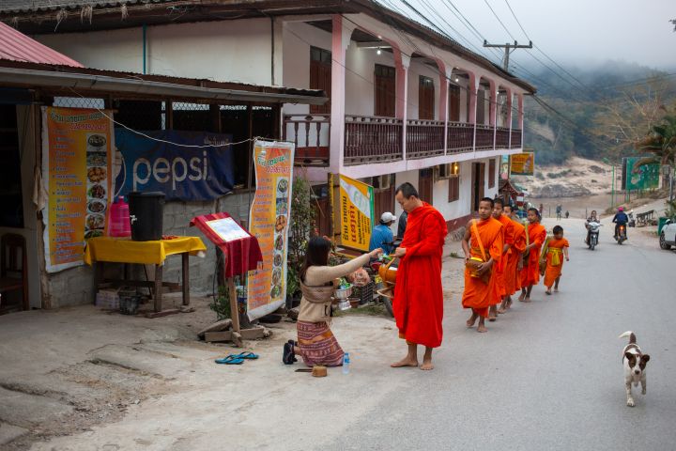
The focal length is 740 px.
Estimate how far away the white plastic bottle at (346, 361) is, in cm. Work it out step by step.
Opposite edges: (347, 352), (345, 373)
Actual size ≈ 20.9 cm
Size in the image = sqrt((347 - 345)^2 + (373 - 352)^2) = 21 px
Distance from the camera = focal length * actual size / size in the image = 740 * 20.9 / 21 = 736.5 cm
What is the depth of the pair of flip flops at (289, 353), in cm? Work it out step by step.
Opposite edges: (289, 339), (289, 365)
Actual size ≈ 25.5 cm
Size in the image = 365 - 339 = 26 px
Distance from the camera = focal length * actual size / size in the image = 740 * 25.5 / 26 = 725.8 cm
